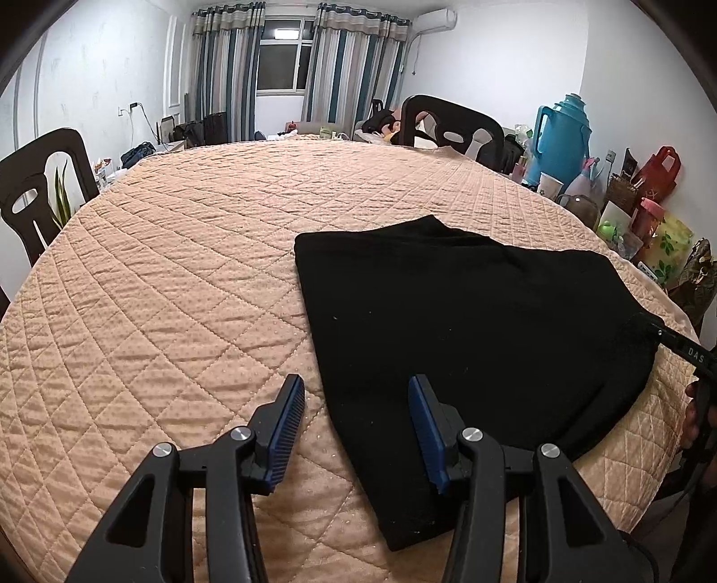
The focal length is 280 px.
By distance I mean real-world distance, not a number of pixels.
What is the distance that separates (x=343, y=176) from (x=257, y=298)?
28.0 centimetres

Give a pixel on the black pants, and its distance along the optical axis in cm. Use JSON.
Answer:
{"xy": [469, 323], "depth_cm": 16.3}

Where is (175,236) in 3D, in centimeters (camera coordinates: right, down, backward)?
(-16.7, -6.8, -21.3)

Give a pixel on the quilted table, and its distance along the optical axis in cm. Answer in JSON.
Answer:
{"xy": [178, 269], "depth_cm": 18.2}

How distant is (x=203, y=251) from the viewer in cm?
20.0

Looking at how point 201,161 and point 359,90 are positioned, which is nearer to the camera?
point 201,161

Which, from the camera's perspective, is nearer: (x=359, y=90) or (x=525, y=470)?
(x=525, y=470)

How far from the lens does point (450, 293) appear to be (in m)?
0.18

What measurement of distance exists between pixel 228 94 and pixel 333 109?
5.358ft

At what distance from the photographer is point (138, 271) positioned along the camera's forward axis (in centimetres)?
17.3

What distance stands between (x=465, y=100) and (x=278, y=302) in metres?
3.47

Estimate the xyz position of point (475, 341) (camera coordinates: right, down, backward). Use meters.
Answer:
(0.073, 0.019, -0.154)

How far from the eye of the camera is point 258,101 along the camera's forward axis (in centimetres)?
306.2

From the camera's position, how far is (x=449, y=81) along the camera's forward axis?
2.43 meters

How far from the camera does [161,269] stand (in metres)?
0.18

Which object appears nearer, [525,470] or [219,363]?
[525,470]

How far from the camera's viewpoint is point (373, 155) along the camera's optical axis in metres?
0.51

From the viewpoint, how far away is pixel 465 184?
462mm

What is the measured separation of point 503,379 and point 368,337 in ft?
0.27
